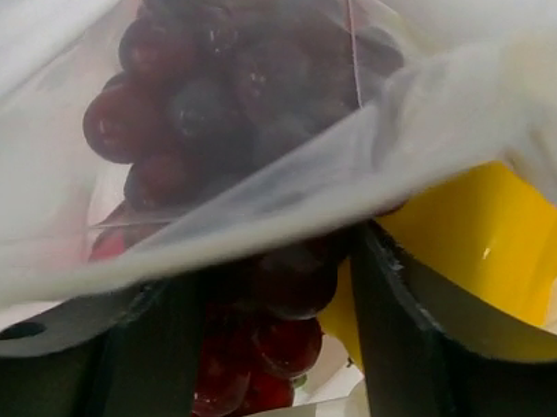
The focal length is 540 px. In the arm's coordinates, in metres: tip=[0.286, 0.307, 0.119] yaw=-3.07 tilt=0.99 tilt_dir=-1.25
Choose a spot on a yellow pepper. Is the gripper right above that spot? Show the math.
Yellow pepper: pixel (472, 233)
Spot straight below the gripper: (280, 226)
Gap right in the image ≈ 0.050 m
Gap up in the image ≈ -0.002 m
Image right, in the arm's axes = (cos(yaw), sin(yaw)) = (cos(-3.07), sin(-3.07)) = (-0.997, -0.072)
Image up, in the arm's axes = (-sin(yaw), cos(yaw)) = (0.072, -0.997)
Move = gap right · image right + gap up · image up = 0.050 · (-0.997, -0.072) + (-0.002) · (0.072, -0.997) = (-0.050, -0.002) m
Goal = tip + move = (0.286, 0.307) + (-0.050, -0.002) = (0.236, 0.305) m
Length of the move = √((-0.050)² + (-0.002)²) = 0.050 m
Lined up (within 0.02 m)? 0.050 ≥ 0.02, so no
